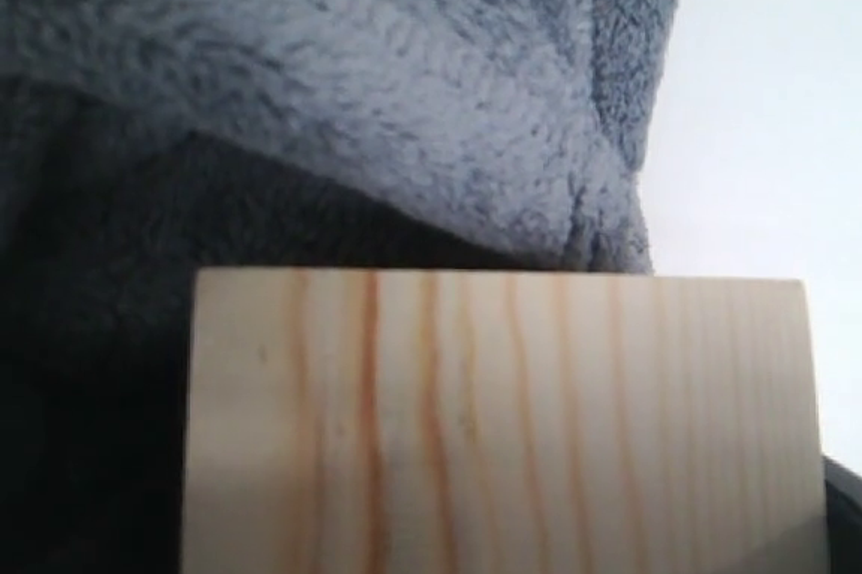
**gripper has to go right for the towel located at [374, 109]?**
no

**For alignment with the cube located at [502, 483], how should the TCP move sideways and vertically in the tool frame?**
1 millimetre right, then 25 millimetres up

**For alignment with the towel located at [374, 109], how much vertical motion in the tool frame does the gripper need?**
66 millimetres up

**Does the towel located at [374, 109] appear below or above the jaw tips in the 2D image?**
above

